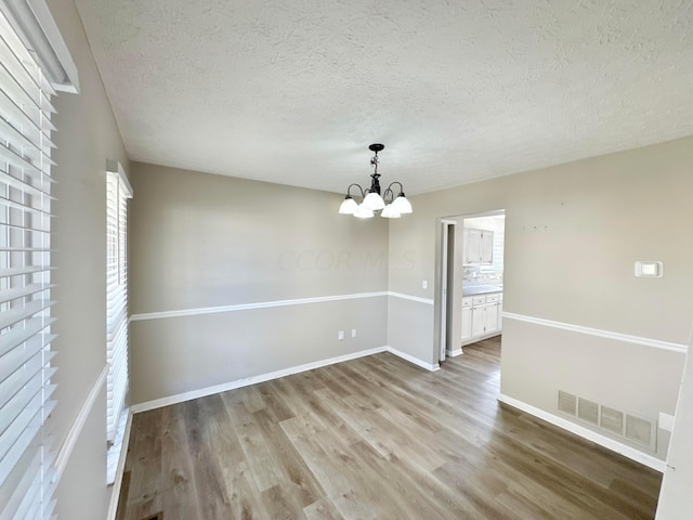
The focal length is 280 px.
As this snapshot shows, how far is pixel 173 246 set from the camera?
2.86 meters

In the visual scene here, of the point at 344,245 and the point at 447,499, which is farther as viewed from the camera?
the point at 344,245

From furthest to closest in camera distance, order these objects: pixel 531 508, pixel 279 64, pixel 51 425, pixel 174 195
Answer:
pixel 174 195 > pixel 531 508 > pixel 279 64 > pixel 51 425

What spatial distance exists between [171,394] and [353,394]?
1930mm

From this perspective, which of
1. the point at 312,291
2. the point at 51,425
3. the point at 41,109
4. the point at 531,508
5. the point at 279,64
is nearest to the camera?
the point at 41,109

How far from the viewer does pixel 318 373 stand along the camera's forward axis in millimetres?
3654

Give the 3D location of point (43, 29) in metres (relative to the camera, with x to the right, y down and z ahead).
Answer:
(-0.70, -0.53, 0.63)

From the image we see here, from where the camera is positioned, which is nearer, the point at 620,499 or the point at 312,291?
the point at 620,499

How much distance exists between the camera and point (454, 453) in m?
2.25

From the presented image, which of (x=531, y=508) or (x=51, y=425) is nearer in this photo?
(x=51, y=425)

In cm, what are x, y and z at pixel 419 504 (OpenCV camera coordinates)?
(48, 159, 180)

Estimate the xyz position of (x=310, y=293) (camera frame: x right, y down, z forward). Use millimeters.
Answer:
(-495, 451, 3762)

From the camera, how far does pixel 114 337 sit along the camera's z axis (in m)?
1.71

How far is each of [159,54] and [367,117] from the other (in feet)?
3.56

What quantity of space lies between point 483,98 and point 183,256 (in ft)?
9.73

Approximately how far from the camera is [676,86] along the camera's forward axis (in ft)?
4.53

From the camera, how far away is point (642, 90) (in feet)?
4.65

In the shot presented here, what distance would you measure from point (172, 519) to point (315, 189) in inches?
131

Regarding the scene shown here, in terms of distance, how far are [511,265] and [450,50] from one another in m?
2.42

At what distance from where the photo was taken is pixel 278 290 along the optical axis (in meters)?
3.52

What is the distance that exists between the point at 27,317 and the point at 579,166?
3515mm

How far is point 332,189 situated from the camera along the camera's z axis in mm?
3713

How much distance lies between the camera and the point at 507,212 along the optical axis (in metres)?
2.98
